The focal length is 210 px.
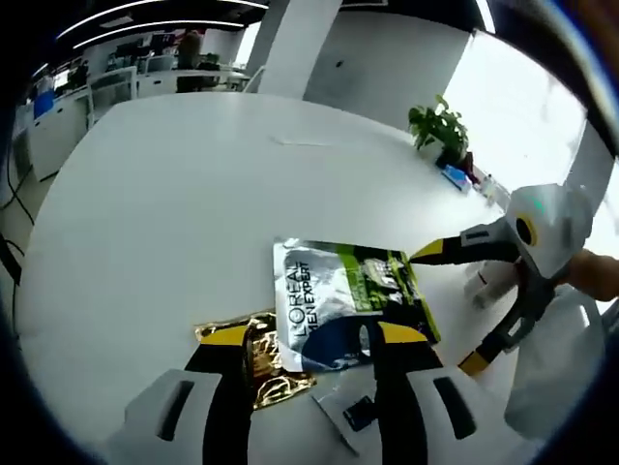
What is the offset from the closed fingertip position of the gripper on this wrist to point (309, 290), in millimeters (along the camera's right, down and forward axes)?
(0, -4, 36)

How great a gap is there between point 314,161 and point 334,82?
10.414 ft

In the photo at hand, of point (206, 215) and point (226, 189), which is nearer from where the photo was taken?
point (206, 215)

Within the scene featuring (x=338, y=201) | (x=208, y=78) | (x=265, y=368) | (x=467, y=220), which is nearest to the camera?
(x=265, y=368)

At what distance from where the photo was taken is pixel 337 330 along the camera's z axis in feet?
0.459

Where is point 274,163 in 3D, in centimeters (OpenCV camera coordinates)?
(-6.0, -10.5, 29.5)

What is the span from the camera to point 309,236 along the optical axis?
20.5 centimetres

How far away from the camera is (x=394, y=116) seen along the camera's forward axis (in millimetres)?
2238

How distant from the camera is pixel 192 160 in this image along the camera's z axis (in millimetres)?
239

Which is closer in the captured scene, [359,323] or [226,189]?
[359,323]

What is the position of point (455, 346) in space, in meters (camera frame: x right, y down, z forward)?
(0.152, 0.122, 0.155)

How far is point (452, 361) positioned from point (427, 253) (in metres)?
0.126

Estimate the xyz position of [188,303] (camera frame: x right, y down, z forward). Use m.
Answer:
(-0.088, 0.050, 0.118)

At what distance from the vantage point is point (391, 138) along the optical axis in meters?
0.899

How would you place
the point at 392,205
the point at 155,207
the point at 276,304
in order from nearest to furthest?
the point at 276,304
the point at 155,207
the point at 392,205

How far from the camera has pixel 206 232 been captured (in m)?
0.167

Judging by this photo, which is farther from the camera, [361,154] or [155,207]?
[361,154]

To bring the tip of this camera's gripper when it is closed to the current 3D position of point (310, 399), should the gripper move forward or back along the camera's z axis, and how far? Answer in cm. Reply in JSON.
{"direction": "back", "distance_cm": 2.6}

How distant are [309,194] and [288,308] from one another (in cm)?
15.9

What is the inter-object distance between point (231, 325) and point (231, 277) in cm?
4.0

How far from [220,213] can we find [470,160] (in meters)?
1.195

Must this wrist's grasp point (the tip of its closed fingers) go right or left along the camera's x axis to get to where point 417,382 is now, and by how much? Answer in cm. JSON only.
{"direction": "right", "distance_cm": 3.9}

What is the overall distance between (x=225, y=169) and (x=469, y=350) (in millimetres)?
380

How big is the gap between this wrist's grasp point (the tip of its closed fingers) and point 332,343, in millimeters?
34

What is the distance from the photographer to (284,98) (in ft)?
2.671

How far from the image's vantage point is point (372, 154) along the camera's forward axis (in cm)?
51.2

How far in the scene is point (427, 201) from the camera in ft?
1.345
